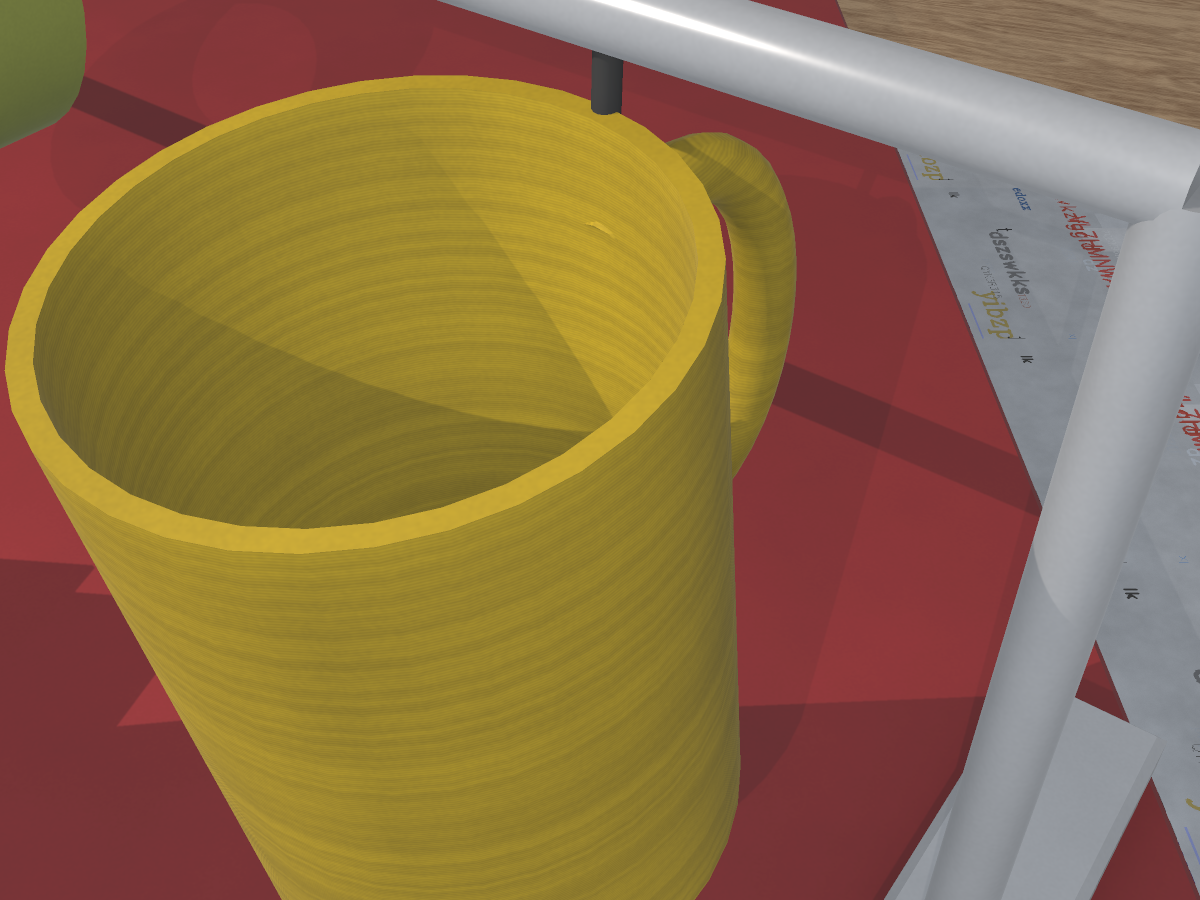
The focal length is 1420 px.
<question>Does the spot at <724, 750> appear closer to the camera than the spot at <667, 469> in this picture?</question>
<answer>No.</answer>
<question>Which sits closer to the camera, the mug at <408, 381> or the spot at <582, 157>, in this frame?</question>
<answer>The spot at <582, 157>.</answer>
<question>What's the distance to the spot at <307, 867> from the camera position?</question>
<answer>Around 0.186 m.</answer>
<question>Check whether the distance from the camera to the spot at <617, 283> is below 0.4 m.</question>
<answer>Yes.</answer>
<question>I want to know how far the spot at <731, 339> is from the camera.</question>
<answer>Around 0.234 m.</answer>
